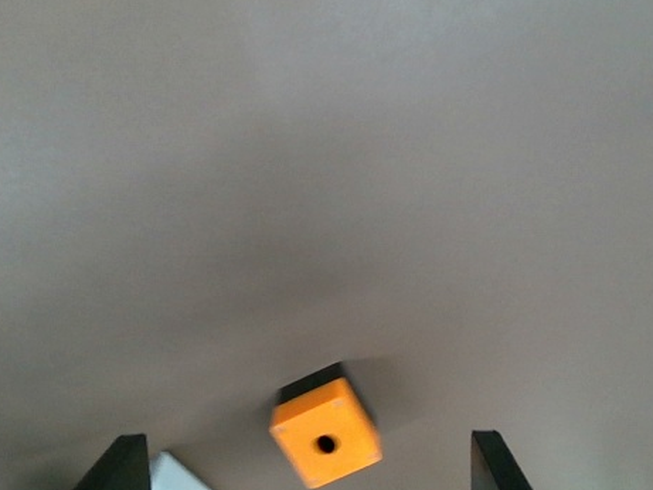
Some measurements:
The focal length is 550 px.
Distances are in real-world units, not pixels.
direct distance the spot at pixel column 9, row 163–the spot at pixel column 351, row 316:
34 cm
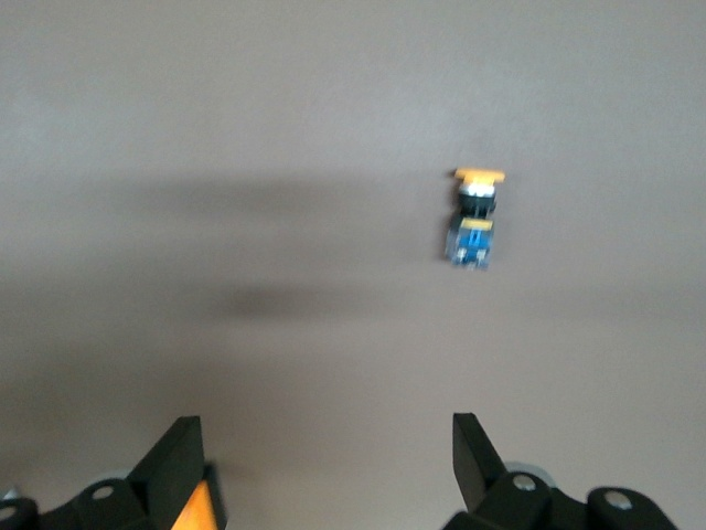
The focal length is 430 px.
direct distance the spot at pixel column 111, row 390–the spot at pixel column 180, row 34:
33 cm
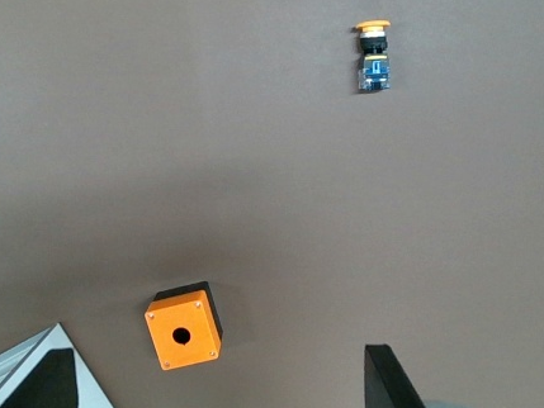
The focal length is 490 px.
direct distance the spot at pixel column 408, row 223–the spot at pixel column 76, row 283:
44 cm
